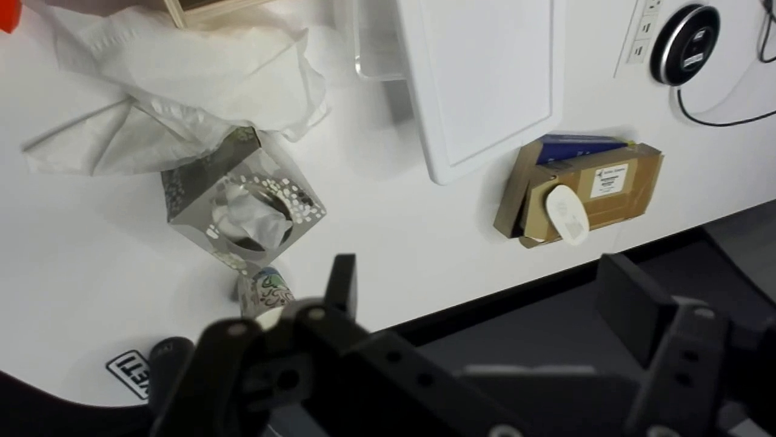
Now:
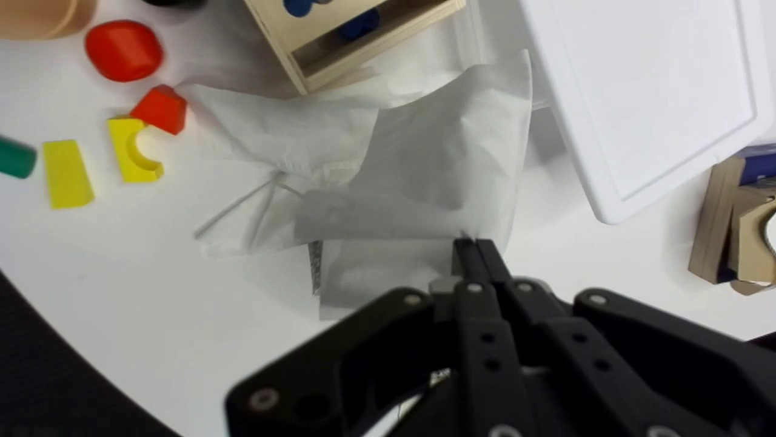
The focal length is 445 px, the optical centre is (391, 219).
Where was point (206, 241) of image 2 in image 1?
[37, 156]
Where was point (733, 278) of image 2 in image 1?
[521, 234]
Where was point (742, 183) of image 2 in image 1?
[538, 163]
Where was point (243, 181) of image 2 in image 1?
[90, 96]
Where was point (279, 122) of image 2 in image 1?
[142, 42]
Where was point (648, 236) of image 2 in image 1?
[468, 196]
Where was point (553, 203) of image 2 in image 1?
[399, 160]
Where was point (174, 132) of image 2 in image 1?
[9, 30]
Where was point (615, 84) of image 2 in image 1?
[459, 70]
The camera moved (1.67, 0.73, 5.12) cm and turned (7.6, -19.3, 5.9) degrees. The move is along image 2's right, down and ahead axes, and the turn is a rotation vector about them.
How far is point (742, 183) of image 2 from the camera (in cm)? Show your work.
In image 1: (538, 163)
Lens distortion: small
Corrected for the turn = (538, 163) rotated by (-7.6, 19.3, -5.9) degrees = (725, 192)
Parallax in x = 725 - 742 = -17 px
Pixels from centre = 725 - 391 = 334 px
Depth = (focal length * move right - pixels from centre * move ahead) / parallax = (445 * 1.67 - 334 * 5.12) / (-17) = (743.15 - 1710.08) / (-17) = -966.93 / (-17) = 56.9 cm
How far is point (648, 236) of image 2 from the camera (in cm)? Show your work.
In image 1: (468, 196)
Lens distortion: small
Corrected for the turn = (468, 196) rotated by (-7.6, 19.3, -5.9) degrees = (639, 239)
Parallax in x = 639 - 648 = -9 px, too small to triangulate
Depth: about 62.4 cm
